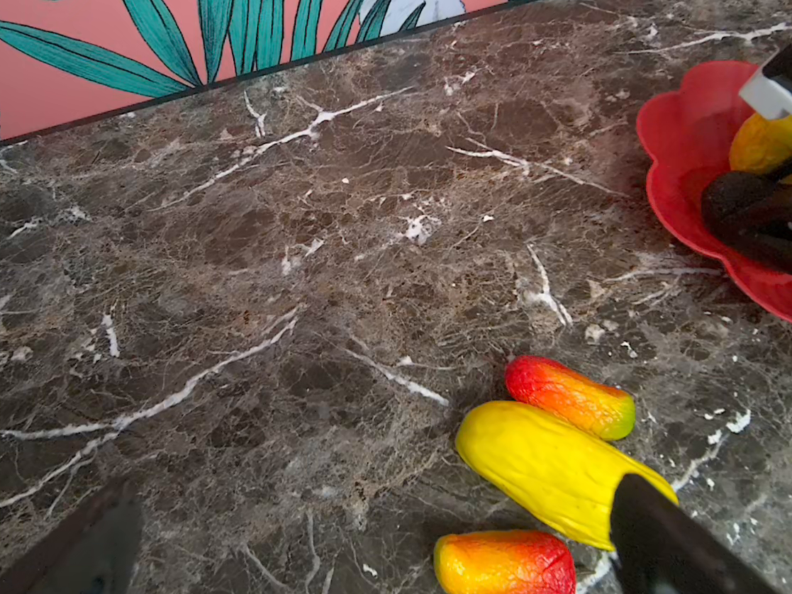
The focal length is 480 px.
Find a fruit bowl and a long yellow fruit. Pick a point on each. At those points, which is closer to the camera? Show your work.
Fruit bowl: at (691, 120), depth ≈ 42.8 cm
Long yellow fruit: at (559, 471), depth ≈ 27.3 cm
Compare the depths: 27.3 < 42.8
Answer: long yellow fruit
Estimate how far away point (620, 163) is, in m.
0.46
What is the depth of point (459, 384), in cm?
35.4
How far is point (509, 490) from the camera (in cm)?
28.7
